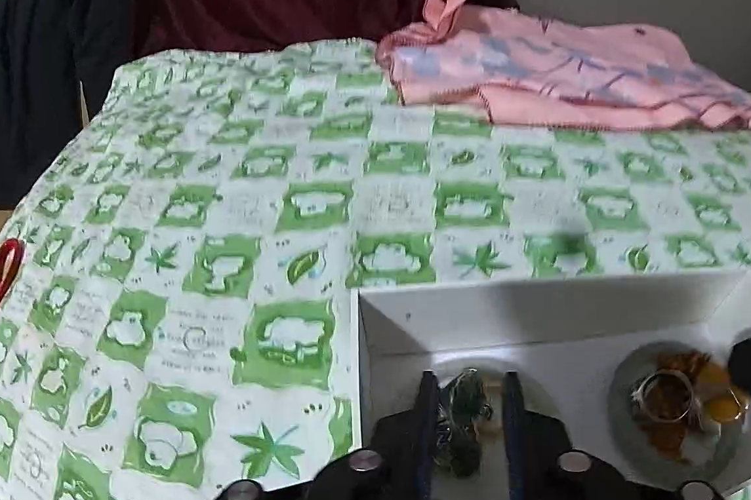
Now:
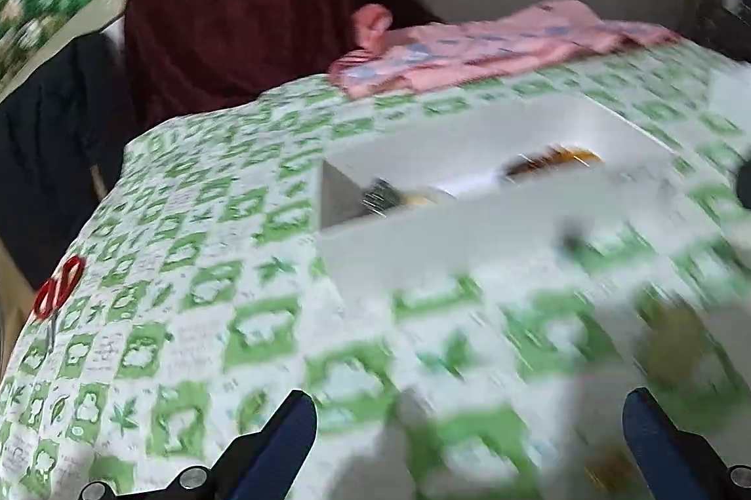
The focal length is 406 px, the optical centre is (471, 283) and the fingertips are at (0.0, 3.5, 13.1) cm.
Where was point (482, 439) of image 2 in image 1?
out of view
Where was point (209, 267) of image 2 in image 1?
[165, 391]
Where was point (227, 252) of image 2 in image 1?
[192, 370]
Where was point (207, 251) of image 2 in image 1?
[164, 349]
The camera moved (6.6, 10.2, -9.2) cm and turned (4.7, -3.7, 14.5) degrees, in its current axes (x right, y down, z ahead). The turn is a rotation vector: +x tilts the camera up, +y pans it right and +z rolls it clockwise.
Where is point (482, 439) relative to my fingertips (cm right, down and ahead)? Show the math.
Match in image 1: out of view, so can't triangulate
Depth: about 14.0 cm
Right of the camera: about 0.4 cm
Down from the camera: about 5.7 cm
Offset = (right, down, depth) - fingertips = (0.4, 5.7, 14.0) - (0.0, 3.5, 13.1) = (0.4, 2.2, 0.9) cm
Is that point where the fingertips would close? no
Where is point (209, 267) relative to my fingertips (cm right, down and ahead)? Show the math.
Match in image 1: (165, 391)
Lens distortion: too large to triangulate
Depth: about 23.3 cm
Right of the camera: about -17.8 cm
Down from the camera: about -1.1 cm
Offset = (right, down, depth) - fingertips = (-17.8, -1.1, 23.3) - (0.0, 3.5, 13.1) = (-17.8, -4.6, 10.2) cm
Is that point where the fingertips would close? no
